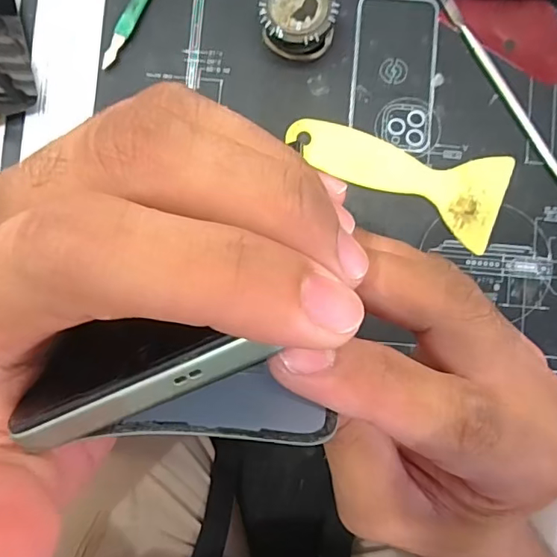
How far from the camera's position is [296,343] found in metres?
0.088

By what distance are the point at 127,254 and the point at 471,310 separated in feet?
0.333

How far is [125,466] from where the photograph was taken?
462 mm

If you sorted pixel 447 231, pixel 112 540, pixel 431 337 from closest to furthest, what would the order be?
1. pixel 431 337
2. pixel 447 231
3. pixel 112 540

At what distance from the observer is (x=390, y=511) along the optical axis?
156mm

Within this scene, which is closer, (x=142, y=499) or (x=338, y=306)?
(x=338, y=306)

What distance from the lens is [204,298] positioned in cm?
8.3

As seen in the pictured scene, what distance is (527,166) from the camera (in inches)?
11.30

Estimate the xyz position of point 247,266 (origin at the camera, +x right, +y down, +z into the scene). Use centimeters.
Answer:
(-0.5, -0.2, 8.4)

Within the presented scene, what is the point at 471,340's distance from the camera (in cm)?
14.6

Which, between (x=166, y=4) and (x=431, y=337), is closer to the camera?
(x=431, y=337)

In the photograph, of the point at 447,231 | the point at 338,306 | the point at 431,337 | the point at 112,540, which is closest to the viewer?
the point at 338,306

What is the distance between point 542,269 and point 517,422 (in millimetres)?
162

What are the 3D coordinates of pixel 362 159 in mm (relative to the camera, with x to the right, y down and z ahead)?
(47, -66, 290)

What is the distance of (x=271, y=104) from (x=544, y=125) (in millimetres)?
153

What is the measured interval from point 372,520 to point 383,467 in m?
0.019

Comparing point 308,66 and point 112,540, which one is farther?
point 112,540

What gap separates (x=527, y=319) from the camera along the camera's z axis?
279 millimetres

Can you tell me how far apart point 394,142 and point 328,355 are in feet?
0.673

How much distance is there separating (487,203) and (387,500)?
189 millimetres

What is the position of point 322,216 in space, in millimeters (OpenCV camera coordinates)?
(9, -12, 102)

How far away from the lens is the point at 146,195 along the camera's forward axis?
3.60 inches

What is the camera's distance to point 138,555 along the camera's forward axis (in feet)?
1.432
